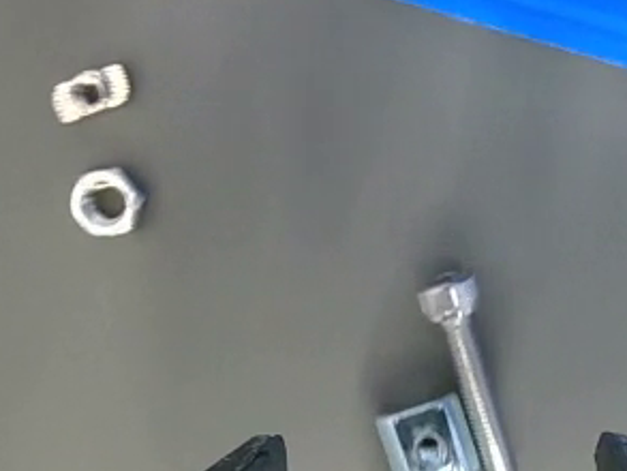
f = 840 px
What would you say the width of the small nut at pixel column 105, row 198 is (cm)? Format: JSON
Answer: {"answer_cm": 1.5}
Estimate the distance from the camera to the screw at pixel column 448, row 302. Give it in cm. Format: JSON
Answer: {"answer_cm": 17.7}
How far apart are the screw at pixel column 448, row 302 and the small nut at pixel column 105, row 198 in real space, point to point (cm)? Format: JSON
Answer: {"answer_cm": 7.5}
